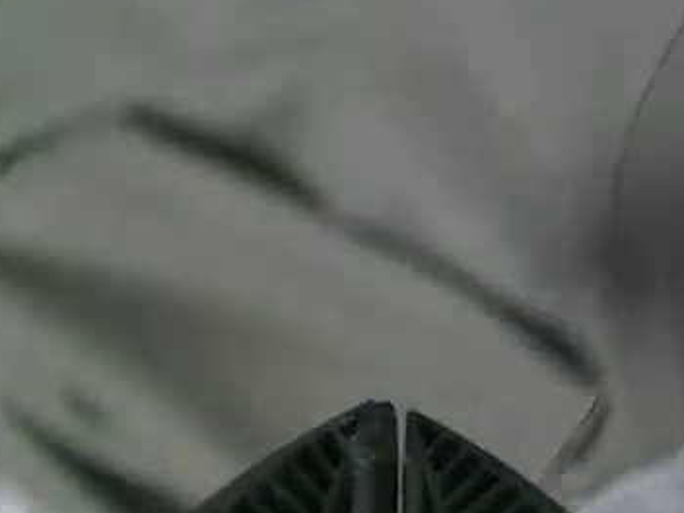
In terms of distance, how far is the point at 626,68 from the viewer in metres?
0.163

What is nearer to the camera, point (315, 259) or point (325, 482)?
point (325, 482)

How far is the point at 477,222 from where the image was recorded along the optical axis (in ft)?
0.587

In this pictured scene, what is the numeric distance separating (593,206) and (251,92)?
0.072 m

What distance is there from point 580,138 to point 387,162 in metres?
0.038

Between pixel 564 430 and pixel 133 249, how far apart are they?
0.102 metres

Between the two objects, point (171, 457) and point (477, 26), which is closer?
point (477, 26)

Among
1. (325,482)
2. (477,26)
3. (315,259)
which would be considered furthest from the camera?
(315,259)

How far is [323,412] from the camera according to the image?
202 millimetres

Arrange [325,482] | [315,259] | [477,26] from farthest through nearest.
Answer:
[315,259] → [477,26] → [325,482]

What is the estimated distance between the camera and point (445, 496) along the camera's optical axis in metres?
0.113

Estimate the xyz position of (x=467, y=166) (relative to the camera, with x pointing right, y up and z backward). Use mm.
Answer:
(25, 18, -174)

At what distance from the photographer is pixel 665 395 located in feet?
0.619

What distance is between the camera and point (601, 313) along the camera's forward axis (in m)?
0.183

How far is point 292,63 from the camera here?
0.171 m

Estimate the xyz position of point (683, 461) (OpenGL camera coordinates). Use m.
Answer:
(0.079, -0.048, -0.195)

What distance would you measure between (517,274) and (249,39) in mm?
71

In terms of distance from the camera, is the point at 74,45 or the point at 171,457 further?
the point at 171,457

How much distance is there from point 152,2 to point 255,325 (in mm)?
68

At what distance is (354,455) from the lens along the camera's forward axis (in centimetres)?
12.0

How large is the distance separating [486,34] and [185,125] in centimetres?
6.2

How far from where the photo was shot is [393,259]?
0.605 feet

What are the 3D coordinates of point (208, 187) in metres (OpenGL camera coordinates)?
(-0.027, 0.014, -0.183)
